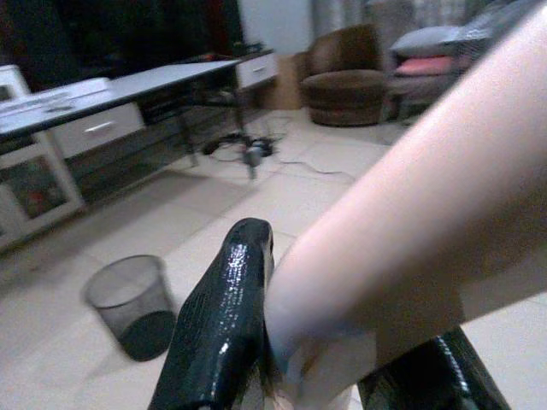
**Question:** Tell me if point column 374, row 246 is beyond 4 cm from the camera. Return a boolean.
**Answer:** true

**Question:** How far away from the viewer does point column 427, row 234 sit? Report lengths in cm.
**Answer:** I'd say 6 cm.

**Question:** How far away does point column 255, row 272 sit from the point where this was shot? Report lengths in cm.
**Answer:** Point column 255, row 272 sits about 7 cm away.

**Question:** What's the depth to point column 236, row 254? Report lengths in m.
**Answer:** 0.07 m from the camera.

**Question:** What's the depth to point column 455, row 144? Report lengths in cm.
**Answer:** 6 cm or so.

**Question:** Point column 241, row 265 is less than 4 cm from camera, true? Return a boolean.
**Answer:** false

